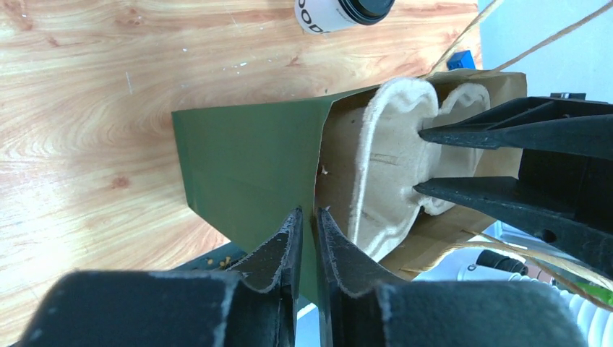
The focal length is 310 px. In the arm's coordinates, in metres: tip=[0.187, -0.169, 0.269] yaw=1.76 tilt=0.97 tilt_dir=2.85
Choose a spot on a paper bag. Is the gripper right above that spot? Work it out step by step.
Paper bag: at (248, 144)
Where the gripper would land: (254, 197)
Gap right in the picture ~ -0.006 m
Gap up in the picture ~ 0.034 m
Picture right, in the arm's axes = (cos(yaw), sin(yaw)) = (cos(1.76), sin(1.76)) = (-0.188, 0.982)
Picture up, in the arm's axes = (-sin(yaw), cos(yaw)) = (-0.982, -0.188)
Move = gap right * picture right + gap up * picture up = -0.006 * (-0.188, 0.982) + 0.034 * (-0.982, -0.188) = (-0.032, -0.012) m
Goal = tip + move = (0.187, -0.169) + (-0.032, -0.012) = (0.155, -0.181) m
Distance to move = sqrt((-0.032)**2 + (-0.012)**2) = 0.034 m
Lined up (within 0.02 m)? 0.034 >= 0.02, so no
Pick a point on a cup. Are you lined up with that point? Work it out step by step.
Cup: at (324, 16)
Where the gripper would land: (254, 197)
Gap right in the picture ~ 0.152 m
Gap up in the picture ~ 0.198 m
Picture right, in the arm's axes = (cos(yaw), sin(yaw)) = (cos(1.76), sin(1.76)) = (-0.188, 0.982)
Picture up, in the arm's axes = (-sin(yaw), cos(yaw)) = (-0.982, -0.188)
Move = gap right * picture right + gap up * picture up = 0.152 * (-0.188, 0.982) + 0.198 * (-0.982, -0.188) = (-0.223, 0.112) m
Goal = tip + move = (0.187, -0.169) + (-0.223, 0.112) = (-0.036, -0.057) m
Distance to move = sqrt((-0.223)**2 + 0.112**2) = 0.250 m
Lined up (within 0.02 m)? 0.250 >= 0.02, so no
